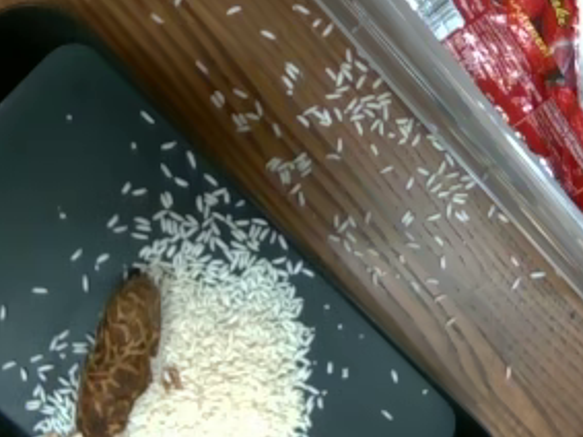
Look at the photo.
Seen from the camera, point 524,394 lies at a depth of 308mm.
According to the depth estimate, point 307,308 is 302mm from the camera.
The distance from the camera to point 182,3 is 287mm.
